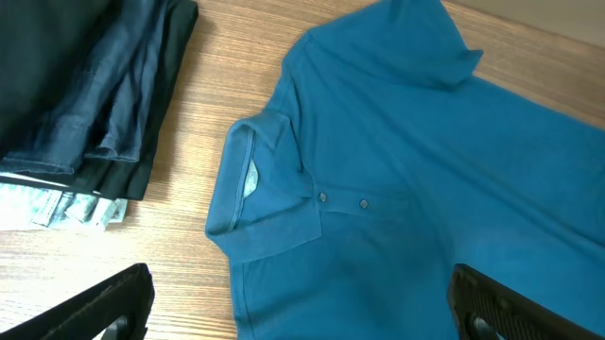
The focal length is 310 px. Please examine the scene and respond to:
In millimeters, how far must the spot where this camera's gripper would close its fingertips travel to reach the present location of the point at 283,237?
298

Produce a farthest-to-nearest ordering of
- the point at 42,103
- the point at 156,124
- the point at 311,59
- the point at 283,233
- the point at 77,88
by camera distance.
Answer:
the point at 311,59, the point at 283,233, the point at 156,124, the point at 77,88, the point at 42,103

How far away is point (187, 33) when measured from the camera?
0.364m

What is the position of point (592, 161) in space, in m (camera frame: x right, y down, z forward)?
(0.482, -0.016, 0.506)

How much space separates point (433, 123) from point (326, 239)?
9.16 inches

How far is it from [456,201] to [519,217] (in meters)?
0.114

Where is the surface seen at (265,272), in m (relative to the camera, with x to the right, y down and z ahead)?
(-0.048, 0.129, 0.387)

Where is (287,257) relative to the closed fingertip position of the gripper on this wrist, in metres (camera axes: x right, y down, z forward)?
(-0.019, 0.078, 0.298)

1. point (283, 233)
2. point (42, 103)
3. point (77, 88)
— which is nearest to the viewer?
point (42, 103)

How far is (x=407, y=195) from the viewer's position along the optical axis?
435 millimetres

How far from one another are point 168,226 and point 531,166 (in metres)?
0.543

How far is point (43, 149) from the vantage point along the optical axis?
0.278 meters

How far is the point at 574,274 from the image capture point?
1.576 feet

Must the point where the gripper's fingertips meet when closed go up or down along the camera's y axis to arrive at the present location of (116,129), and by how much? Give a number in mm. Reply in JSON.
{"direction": "up", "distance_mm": 73}

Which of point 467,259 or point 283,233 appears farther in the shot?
point 467,259

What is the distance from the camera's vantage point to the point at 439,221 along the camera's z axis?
0.442 meters

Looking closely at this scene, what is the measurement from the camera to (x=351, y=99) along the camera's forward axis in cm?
42.7

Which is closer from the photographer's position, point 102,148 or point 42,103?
point 42,103

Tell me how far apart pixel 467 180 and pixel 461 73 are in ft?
0.531

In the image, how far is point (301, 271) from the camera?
39.6cm

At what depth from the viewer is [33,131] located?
0.916 feet

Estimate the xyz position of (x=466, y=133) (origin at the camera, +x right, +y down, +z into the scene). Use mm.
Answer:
(248, -56, 462)

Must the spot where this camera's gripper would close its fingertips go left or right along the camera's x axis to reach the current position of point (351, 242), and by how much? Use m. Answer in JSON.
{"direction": "right", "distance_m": 0.066}

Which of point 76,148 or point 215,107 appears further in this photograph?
point 215,107

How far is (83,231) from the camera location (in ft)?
1.159

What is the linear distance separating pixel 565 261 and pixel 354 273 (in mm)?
353

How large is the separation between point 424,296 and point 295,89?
339 millimetres
